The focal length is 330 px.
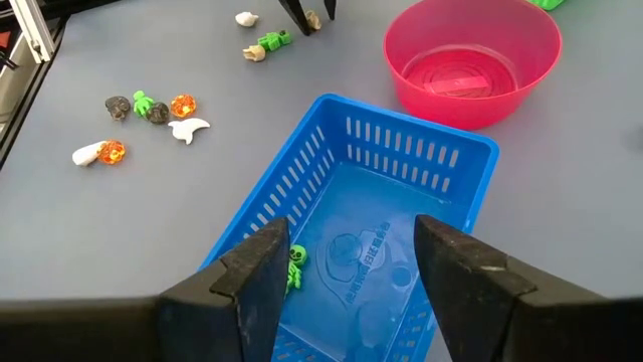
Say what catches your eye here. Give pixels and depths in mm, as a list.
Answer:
- blue basket (422, 151): 203 mm

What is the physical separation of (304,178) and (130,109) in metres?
0.231

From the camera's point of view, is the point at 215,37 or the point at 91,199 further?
the point at 215,37

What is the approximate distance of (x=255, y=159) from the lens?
0.273m

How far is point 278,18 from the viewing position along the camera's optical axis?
37.4 cm

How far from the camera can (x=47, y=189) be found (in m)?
0.301

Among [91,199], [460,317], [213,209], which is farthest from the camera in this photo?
[91,199]

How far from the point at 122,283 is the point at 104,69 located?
277 millimetres

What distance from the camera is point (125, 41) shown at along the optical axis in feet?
1.348

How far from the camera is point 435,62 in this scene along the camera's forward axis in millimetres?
286

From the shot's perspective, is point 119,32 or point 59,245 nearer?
point 59,245

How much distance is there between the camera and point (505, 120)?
24.7 centimetres

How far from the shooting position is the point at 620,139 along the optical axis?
0.222 meters

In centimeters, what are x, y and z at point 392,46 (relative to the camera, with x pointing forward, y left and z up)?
(26.2, -5.9, 10.8)

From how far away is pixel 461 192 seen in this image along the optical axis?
203 mm

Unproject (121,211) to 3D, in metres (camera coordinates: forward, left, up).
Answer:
(0.272, 0.166, -0.025)

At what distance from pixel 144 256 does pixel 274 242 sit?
0.206 m

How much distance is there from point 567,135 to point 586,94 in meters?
0.045
